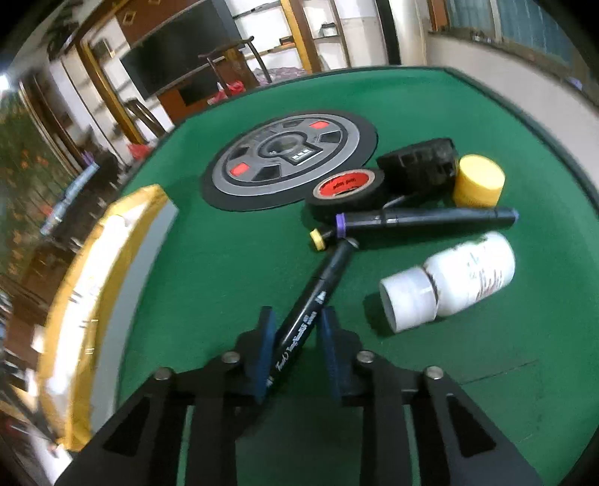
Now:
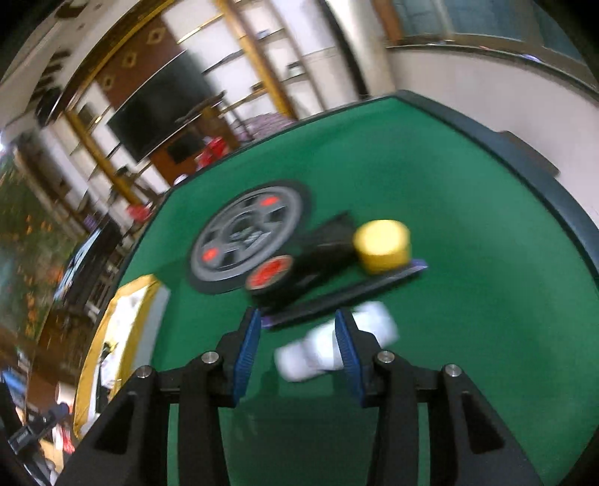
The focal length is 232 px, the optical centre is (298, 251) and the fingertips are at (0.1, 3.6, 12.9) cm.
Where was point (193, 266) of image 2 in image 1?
[216, 179]
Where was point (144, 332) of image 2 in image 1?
[139, 253]
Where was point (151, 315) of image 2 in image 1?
[151, 235]
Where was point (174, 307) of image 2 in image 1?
[182, 227]
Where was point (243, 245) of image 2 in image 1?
[286, 161]
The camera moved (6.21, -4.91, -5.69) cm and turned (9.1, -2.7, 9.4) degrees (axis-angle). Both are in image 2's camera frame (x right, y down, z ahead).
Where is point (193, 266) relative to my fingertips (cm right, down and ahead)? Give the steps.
Same point in image 1: (216, 179)
Lens distortion: too large to triangulate
Estimated depth ~ 33.5 cm
Right of the camera ~ -16.5 cm
Down from the camera ~ 2.3 cm
Offset = (right, down, depth) - fingertips = (-16.5, 2.3, 33.5) - (0.1, 3.6, 12.9) = (-16.6, -1.3, 20.6) cm
Between the fingers? no
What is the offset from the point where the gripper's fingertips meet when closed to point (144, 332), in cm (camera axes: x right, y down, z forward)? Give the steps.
Same point in image 1: (139, 253)
Lens distortion: too large to triangulate
Estimated depth ~ 24.6 cm
Right of the camera ~ -20.8 cm
Down from the camera ~ 10.9 cm
Offset = (right, down, depth) - fingertips = (-20.8, 10.9, 24.6) - (0.1, 3.6, 12.9) = (-20.9, 7.3, 11.7) cm
Between the fingers? no
